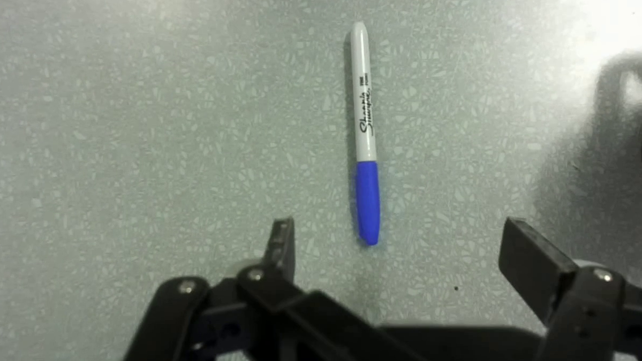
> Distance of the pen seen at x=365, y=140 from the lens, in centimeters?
Approx. 25.1 centimeters.
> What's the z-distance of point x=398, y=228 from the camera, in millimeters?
Approx. 254 millimeters.
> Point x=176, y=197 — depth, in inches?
Approx. 10.7 inches.
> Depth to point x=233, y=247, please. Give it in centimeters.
Approx. 26.8 centimeters.
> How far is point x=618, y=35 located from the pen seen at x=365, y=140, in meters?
Approx. 0.160 meters.
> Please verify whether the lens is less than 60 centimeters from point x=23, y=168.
Yes.
